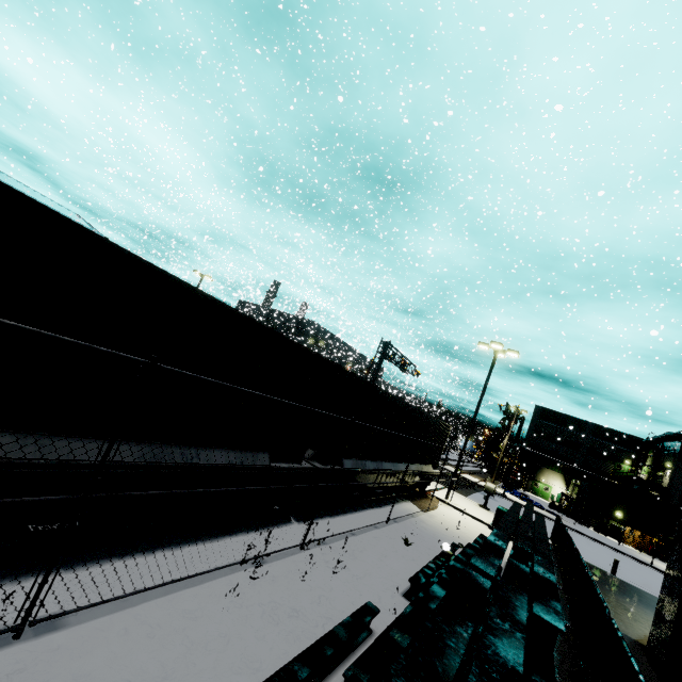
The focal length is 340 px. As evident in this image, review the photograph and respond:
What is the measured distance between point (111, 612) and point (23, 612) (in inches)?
36.2

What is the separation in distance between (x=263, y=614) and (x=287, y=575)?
1.29 metres

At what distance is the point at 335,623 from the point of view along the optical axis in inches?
227

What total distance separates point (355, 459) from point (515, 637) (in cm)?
843

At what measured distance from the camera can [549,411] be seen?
61500mm

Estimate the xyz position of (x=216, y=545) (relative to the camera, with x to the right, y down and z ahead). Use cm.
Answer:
(-231, 380, 634)

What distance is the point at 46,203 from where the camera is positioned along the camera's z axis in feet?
100

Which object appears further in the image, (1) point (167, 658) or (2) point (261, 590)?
(2) point (261, 590)

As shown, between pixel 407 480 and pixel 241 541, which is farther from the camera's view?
pixel 407 480

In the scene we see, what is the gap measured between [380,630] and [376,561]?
8.96ft

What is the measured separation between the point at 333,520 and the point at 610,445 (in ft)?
214

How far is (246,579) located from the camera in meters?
5.98

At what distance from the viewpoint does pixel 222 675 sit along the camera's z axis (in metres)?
4.07

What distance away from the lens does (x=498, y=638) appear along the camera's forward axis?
95.0 inches

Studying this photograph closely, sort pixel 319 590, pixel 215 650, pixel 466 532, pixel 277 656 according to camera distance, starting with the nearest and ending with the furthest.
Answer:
1. pixel 215 650
2. pixel 277 656
3. pixel 319 590
4. pixel 466 532

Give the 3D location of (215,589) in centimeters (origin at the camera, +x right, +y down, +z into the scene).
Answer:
(-199, 396, 543)

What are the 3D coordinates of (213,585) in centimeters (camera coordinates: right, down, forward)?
(-205, 394, 549)

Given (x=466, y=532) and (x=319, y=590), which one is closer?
(x=319, y=590)

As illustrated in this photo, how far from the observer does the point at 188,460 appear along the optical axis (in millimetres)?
5566

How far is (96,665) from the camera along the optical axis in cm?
360

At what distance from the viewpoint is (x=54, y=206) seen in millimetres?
32375

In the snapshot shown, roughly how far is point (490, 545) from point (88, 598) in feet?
17.4

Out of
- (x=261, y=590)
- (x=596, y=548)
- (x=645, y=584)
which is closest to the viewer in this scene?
(x=261, y=590)
